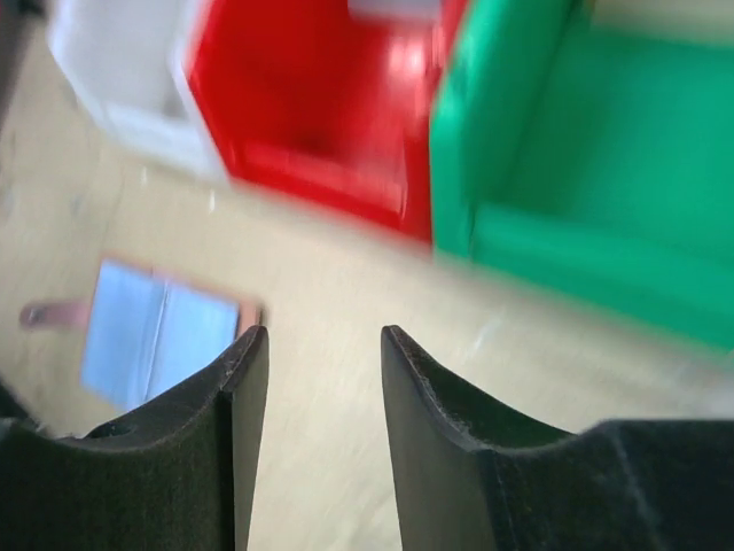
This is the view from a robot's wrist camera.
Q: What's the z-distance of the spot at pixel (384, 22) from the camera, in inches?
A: 10.0 inches.
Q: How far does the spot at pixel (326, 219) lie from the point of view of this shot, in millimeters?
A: 267 millimeters.
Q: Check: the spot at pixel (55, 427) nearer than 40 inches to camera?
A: Yes.
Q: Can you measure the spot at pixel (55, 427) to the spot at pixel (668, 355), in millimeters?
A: 422 millimeters.
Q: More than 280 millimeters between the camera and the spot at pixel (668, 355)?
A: No.
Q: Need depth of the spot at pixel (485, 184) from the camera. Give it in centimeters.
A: 19.5 centimeters.
